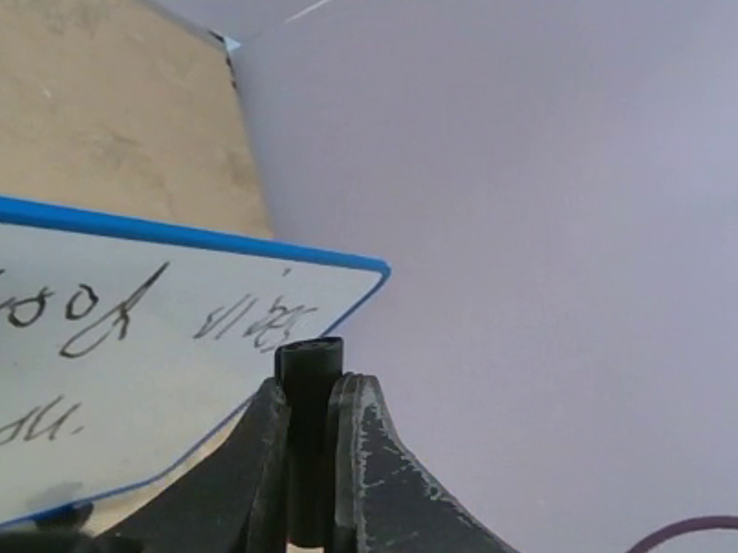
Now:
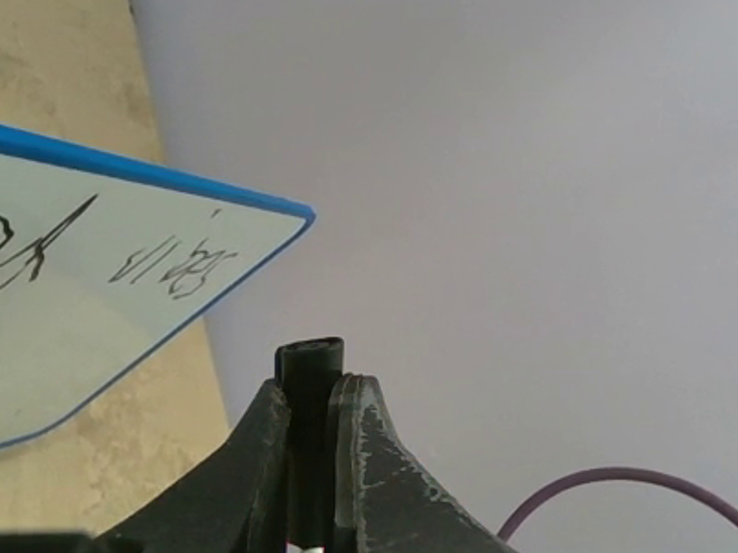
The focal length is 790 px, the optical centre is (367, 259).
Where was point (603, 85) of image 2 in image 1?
[693, 121]
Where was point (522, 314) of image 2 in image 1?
[624, 356]
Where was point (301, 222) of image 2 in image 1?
[377, 276]
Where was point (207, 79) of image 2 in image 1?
[306, 144]
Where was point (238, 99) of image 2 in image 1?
[336, 161]
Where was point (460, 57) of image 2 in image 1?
[546, 105]
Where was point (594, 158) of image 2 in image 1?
[688, 195]
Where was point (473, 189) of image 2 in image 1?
[566, 234]
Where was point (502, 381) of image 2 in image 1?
[607, 426]
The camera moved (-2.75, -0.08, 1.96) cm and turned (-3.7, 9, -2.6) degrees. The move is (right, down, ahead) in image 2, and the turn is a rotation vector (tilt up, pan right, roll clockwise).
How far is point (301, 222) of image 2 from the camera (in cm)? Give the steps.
Same point in image 1: (377, 276)
Lens distortion: small
With the camera's turn undone = (377, 276) rotated by (3.7, -9, 2.6) degrees = (252, 222)
Parallax in x = 252 - 301 = -49 px
Pixels from centre = 252 - 367 = -115 px
Depth = (focal length * move right - pixels from centre * move ahead) / parallax = (790 * (-2.75) - (-115) * 1.96) / (-49) = (-2172.5 - (-225.4)) / (-49) = -1947.1 / (-49) = 39.7 cm
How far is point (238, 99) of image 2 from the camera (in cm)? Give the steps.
Same point in image 1: (336, 161)
Lens distortion: small
With the camera's turn undone = (336, 161) rotated by (3.7, -9, 2.6) degrees = (215, 102)
Parallax in x = 215 - 238 = -23 px
Pixels from centre = 215 - 367 = -152 px
Depth = (focal length * move right - pixels from centre * move ahead) / parallax = (790 * (-2.75) - (-152) * 1.96) / (-23) = (-2172.5 - (-297.92)) / (-23) = -1874.58 / (-23) = 81.5 cm
